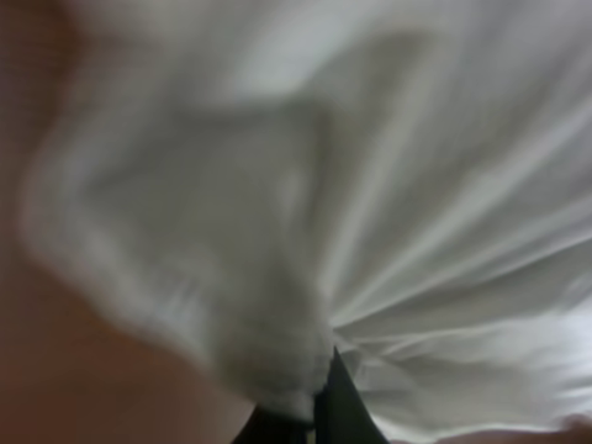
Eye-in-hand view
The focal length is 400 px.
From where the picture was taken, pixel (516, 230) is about 5.2 inches away.
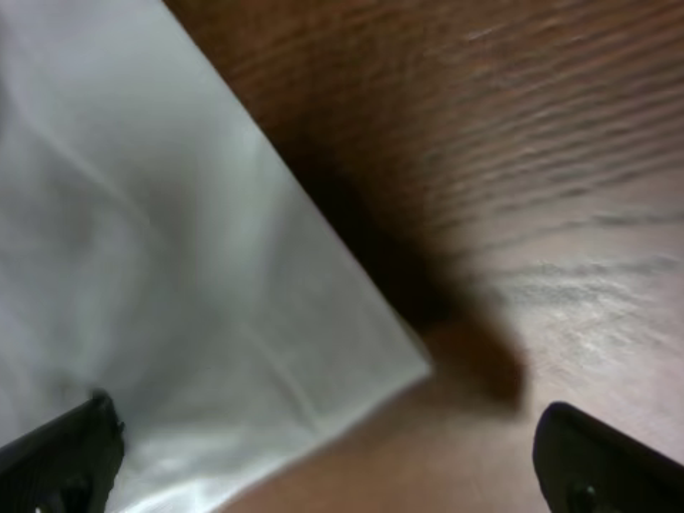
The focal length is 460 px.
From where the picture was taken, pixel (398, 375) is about 3.9 inches away.
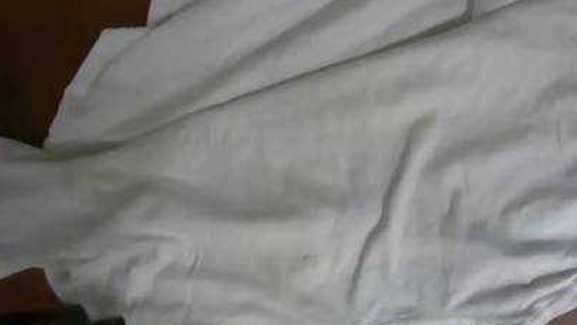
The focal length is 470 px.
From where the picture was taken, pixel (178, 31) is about 16.4 inches away.
